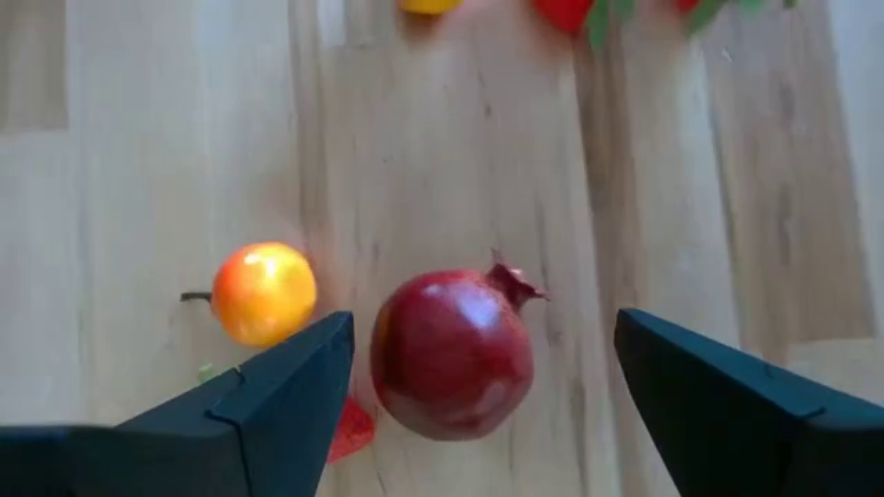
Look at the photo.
Comparing the dark red pomegranate-like fruit seen at column 452, row 354 with the orange fruit seen at column 263, row 293, the object at greater depth is the orange fruit.
The dark red pomegranate-like fruit seen at column 452, row 354 has a width of 0.042 m.
From the orange fruit seen at column 263, row 293 to the dark red pomegranate-like fruit seen at column 452, row 354 it is 0.062 m.
